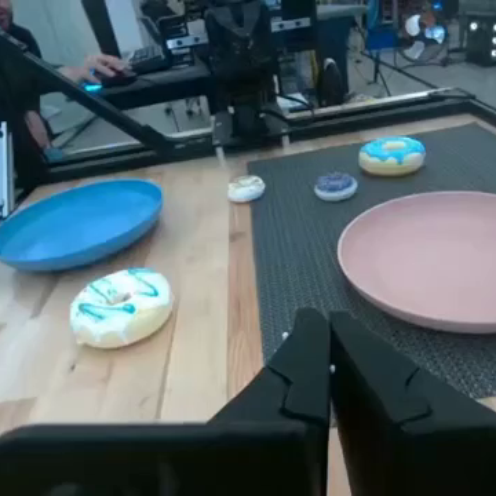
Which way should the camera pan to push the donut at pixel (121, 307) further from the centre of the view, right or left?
right

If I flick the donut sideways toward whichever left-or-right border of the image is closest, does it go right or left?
left

